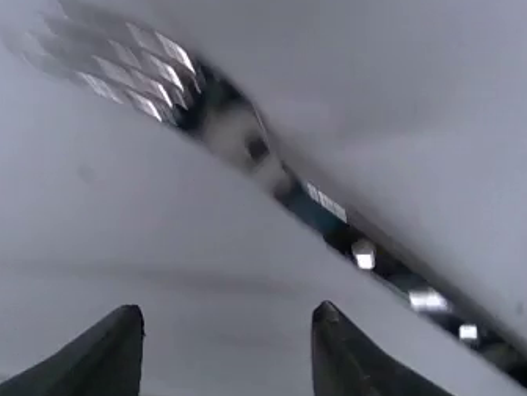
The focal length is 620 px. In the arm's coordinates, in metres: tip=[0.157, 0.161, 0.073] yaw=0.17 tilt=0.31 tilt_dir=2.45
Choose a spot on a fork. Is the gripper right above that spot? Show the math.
Fork: at (276, 183)
Spot straight below the gripper: (265, 192)
Offset right in the image: about 0.003 m
Offset up in the image: about 0.005 m
Image right, in the arm's axes = (cos(yaw), sin(yaw)) = (cos(0.17), sin(0.17)) = (0.986, 0.169)
Image up, in the arm's axes = (-sin(yaw), cos(yaw)) = (-0.169, 0.986)
Move = offset right * image right + offset up * image up = 0.003 * (0.986, 0.169) + 0.005 * (-0.169, 0.986) = (0.002, 0.005) m
New position = tip + move = (0.157, 0.161) + (0.002, 0.005) = (0.159, 0.166) m
Length of the move = sqrt(0.002^2 + 0.005^2) = 0.005 m
Lined up (within 0.02 m)? 0.005 < 0.02, so yes
